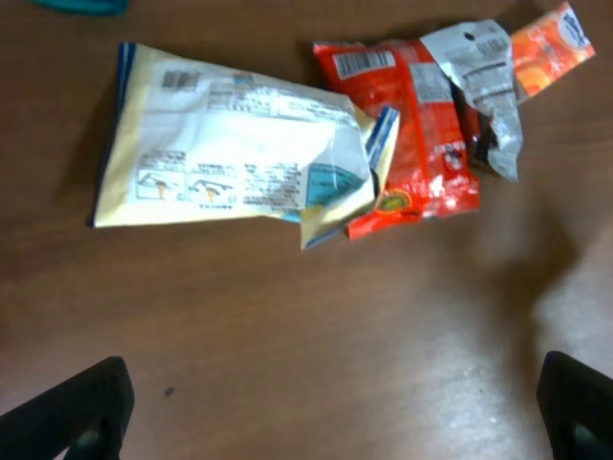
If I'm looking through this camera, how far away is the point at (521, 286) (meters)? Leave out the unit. 0.376
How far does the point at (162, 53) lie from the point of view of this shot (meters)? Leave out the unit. 0.301
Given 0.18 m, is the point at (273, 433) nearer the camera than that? Nope
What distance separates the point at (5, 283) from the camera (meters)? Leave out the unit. 0.311
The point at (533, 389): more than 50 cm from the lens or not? Nope
